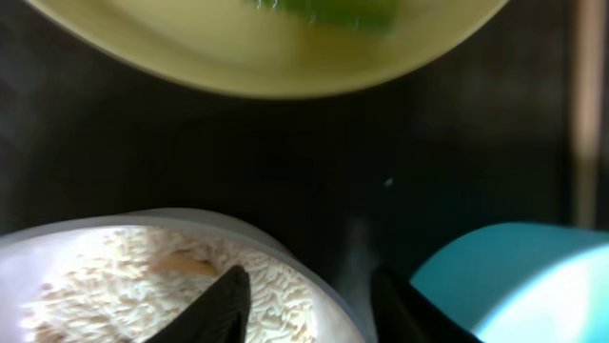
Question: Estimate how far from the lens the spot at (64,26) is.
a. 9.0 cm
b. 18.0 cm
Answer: a.

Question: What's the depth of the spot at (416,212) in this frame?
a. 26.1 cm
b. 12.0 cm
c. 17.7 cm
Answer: b.

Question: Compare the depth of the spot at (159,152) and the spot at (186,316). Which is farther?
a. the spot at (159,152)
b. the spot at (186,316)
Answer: a.

